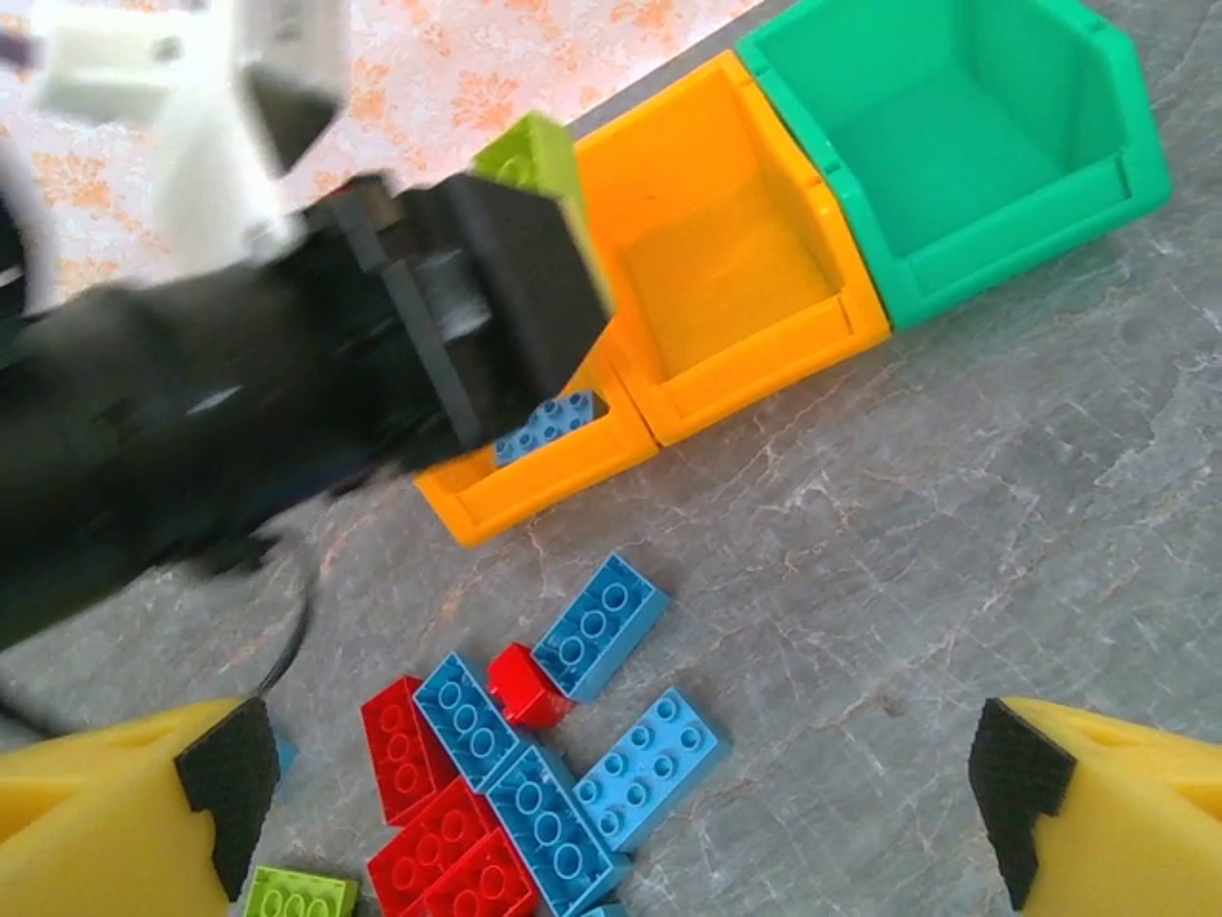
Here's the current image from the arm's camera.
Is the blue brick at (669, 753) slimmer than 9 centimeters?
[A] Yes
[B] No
[A]
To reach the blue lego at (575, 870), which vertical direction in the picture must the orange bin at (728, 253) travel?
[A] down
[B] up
[A]
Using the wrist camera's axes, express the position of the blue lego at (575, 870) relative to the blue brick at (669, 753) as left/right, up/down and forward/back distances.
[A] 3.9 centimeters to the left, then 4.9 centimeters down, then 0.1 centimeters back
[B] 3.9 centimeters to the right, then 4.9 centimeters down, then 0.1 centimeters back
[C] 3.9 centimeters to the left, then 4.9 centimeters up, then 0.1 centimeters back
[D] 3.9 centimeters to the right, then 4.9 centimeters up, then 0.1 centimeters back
[A]
